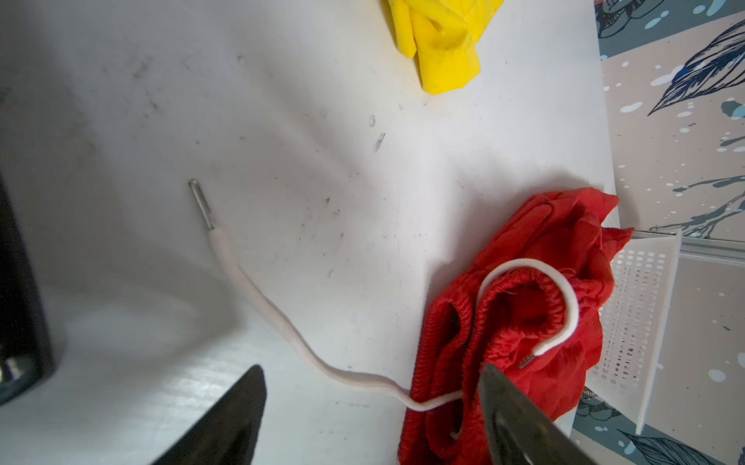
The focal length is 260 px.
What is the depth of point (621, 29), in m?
0.38
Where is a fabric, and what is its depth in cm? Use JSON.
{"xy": [524, 304], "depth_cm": 16.6}
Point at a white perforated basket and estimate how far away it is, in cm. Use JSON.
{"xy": [645, 265], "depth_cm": 48.8}
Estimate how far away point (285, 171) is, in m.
0.11
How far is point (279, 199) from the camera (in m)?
0.11
